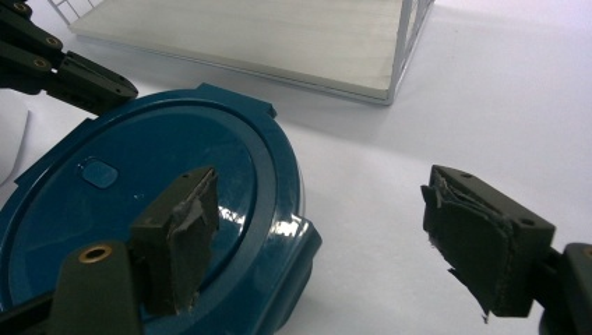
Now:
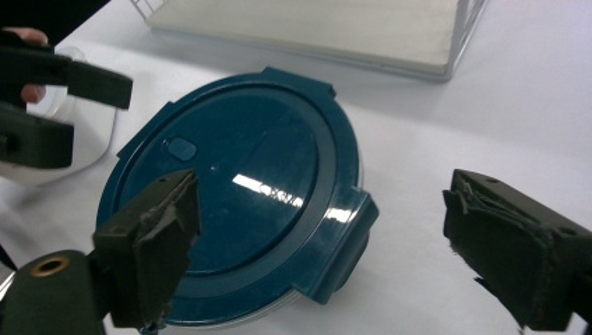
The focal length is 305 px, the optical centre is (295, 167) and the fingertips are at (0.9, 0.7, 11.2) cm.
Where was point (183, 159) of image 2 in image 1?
[101, 186]
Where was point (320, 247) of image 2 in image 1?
[259, 285]
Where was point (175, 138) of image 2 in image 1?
[92, 161]
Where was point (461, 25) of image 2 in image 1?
[400, 53]
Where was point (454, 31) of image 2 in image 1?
[394, 58]
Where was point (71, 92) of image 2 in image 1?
out of view
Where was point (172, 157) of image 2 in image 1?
[87, 183]
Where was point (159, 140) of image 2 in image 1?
[72, 163]
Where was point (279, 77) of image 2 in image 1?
[216, 94]
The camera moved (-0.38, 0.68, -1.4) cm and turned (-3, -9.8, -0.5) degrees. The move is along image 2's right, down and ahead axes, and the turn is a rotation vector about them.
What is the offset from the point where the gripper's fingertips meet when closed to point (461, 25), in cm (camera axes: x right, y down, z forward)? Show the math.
Match in image 1: (400, 53)
Lens distortion: small
Without the rotation = (400, 53) rotated by (3, 9.8, 0.5) degrees = (467, 26)
Parallax in x = 467 - 461 = 6 px, too small to triangulate
Depth ~ 19.9 cm
Right of the camera ~ 11.0 cm
Down from the camera ~ -9.3 cm
From the fingertips = (right, down, depth) - fingertips = (11.0, -9.3, 19.9) - (0.9, 0.7, 11.2) = (10.1, -10.0, 8.7) cm
Between the fingers? no
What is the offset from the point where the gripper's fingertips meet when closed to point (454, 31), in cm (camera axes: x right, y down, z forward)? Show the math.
Match in image 1: (394, 58)
Lens distortion: small
Without the rotation = (394, 58) rotated by (3, 9.8, 0.5) degrees = (460, 32)
Parallax in x = 460 - 454 = 6 px, too small to triangulate
Depth ~ 20.2 cm
Right of the camera ~ 10.7 cm
Down from the camera ~ -9.1 cm
From the fingertips = (right, down, depth) - fingertips = (10.7, -9.1, 20.2) - (0.9, 0.7, 11.2) = (9.8, -9.8, 9.0) cm
Between the fingers? no
